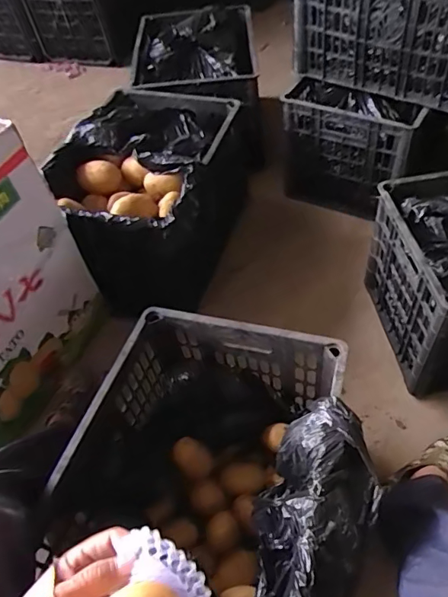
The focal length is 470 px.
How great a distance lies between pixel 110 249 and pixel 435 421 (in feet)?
2.517

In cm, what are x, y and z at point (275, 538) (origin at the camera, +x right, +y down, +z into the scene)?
(7.1, 32.6, 59.2)

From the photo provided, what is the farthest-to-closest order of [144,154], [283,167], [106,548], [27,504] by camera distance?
[283,167] → [144,154] → [27,504] → [106,548]

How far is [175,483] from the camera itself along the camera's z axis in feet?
2.588

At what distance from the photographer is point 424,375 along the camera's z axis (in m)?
0.851

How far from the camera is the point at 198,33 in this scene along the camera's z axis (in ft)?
4.669

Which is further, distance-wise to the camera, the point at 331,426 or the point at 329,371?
the point at 329,371

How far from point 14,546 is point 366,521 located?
16.32 inches

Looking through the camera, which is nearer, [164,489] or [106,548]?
[106,548]

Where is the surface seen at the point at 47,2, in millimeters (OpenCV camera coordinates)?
(-660, -1112, 1996)

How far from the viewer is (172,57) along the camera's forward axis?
4.592 feet

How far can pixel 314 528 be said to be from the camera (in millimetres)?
530

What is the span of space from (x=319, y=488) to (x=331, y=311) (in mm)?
584

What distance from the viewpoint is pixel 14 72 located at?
206.9 cm

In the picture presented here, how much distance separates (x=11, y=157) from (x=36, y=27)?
155.0cm

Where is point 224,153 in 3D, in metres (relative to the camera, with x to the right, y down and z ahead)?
(0.011, -0.382, 1.332)

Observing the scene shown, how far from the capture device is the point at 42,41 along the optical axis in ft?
6.913

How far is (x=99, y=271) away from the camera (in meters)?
1.083

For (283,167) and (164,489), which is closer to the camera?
(164,489)

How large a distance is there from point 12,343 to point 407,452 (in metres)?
0.777

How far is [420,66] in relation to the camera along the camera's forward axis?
102.3 cm

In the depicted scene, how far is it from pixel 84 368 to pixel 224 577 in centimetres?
56.9

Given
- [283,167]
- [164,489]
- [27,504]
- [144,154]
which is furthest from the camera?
[283,167]
